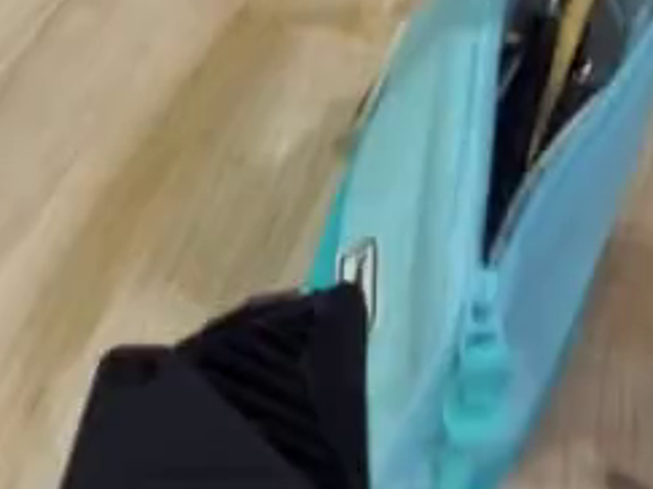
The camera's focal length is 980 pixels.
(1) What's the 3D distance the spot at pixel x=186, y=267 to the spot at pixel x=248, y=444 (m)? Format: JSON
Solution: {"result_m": 0.194}
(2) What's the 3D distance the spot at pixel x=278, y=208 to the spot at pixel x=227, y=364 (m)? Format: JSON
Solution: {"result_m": 0.191}
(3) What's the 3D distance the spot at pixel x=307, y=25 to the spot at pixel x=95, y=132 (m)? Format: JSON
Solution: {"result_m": 0.104}
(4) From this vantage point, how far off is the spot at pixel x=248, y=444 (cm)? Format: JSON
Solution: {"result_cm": 16.5}
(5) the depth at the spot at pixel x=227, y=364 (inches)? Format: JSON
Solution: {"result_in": 7.2}
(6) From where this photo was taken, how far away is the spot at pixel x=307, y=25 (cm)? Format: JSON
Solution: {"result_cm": 42.3}
